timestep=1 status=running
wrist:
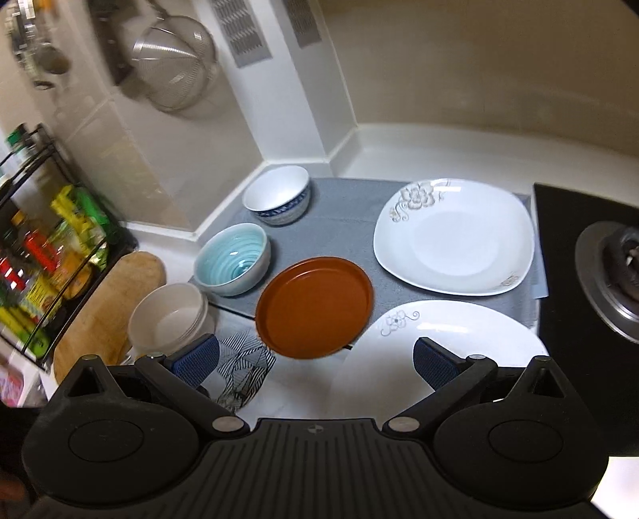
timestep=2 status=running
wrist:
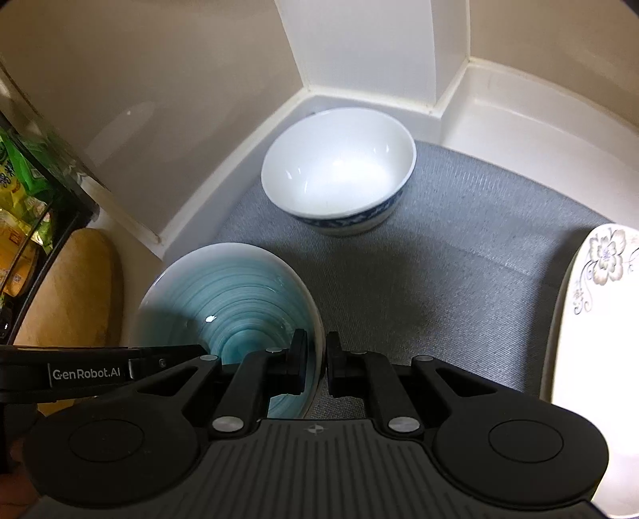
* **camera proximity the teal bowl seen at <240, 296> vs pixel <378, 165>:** The teal bowl seen at <240, 296>
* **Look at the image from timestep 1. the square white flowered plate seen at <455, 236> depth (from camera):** 36.8 cm
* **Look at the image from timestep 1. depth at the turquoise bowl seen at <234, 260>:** 46.0 cm
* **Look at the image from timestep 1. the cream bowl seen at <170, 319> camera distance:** 40.2 cm
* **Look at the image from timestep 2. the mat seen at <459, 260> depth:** 21.1 cm
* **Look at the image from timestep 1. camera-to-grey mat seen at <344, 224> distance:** 46.2 cm
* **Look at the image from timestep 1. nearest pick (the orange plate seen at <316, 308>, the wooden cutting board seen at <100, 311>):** The orange plate
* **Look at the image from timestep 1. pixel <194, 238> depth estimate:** 47.1 cm
